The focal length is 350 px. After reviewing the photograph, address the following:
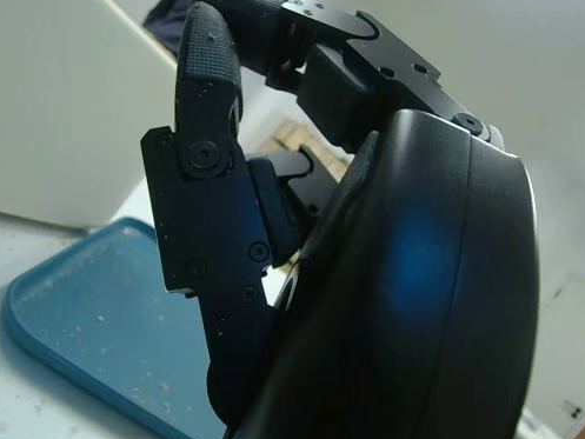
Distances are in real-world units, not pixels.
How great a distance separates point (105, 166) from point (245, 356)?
27.9 cm

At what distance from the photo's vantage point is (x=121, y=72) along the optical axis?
25.3cm

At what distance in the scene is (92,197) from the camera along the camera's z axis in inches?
12.19

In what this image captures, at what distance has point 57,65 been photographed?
8.52 inches

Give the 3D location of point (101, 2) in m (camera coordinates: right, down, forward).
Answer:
(-0.120, -0.136, 0.212)

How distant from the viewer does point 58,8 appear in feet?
0.646

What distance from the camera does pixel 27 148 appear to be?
0.782ft

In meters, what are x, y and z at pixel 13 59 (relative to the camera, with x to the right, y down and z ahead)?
(-0.163, -0.093, 0.197)

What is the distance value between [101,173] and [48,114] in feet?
0.243

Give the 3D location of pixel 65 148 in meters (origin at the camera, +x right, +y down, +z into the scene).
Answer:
(-0.170, -0.053, 0.259)

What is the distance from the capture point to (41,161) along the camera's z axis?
252 mm

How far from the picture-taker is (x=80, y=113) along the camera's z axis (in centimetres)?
25.0

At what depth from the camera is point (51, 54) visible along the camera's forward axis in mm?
210

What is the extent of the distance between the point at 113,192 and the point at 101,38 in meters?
0.144

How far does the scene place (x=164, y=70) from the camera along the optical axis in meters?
0.280
